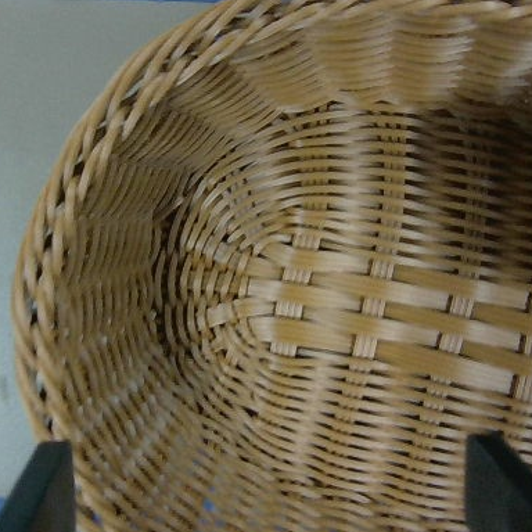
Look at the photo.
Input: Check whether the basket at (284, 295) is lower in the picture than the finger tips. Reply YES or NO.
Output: NO.
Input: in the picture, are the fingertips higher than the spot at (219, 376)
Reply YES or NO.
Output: NO.
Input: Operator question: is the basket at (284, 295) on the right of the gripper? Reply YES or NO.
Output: YES.
